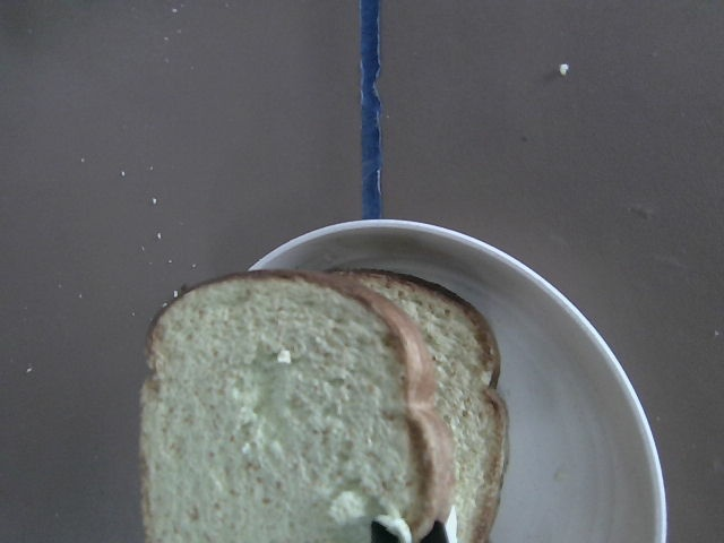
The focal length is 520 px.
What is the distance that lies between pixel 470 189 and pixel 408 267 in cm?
4.1

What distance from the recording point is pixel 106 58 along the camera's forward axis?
11.87 inches

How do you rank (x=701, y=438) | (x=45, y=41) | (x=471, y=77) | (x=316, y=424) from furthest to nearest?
(x=45, y=41) → (x=471, y=77) → (x=701, y=438) → (x=316, y=424)

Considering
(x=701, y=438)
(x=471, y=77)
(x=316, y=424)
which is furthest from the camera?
(x=471, y=77)

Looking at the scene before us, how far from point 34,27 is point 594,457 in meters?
0.392

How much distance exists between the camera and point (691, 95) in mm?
185

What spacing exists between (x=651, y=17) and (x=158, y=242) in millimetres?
252

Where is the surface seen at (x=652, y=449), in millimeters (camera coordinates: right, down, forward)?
(103, 64, 187)

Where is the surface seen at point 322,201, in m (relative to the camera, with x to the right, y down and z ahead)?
(-0.019, -0.032, 0.247)

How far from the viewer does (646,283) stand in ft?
0.632

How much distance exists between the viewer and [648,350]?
0.193m

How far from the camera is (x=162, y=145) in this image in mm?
287

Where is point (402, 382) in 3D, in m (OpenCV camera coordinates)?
(0.010, 0.029, 0.135)

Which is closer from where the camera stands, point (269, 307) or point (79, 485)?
point (269, 307)

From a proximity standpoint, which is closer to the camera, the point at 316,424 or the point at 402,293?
the point at 316,424

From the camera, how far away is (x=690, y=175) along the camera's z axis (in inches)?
7.31

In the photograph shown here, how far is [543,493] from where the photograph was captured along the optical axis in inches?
8.14

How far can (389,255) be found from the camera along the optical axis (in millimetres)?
220

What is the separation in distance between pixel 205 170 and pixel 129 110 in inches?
2.57

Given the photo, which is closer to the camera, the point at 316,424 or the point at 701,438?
the point at 316,424

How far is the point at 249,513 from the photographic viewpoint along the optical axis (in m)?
0.140

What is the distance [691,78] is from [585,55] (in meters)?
0.037

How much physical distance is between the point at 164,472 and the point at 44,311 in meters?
0.236
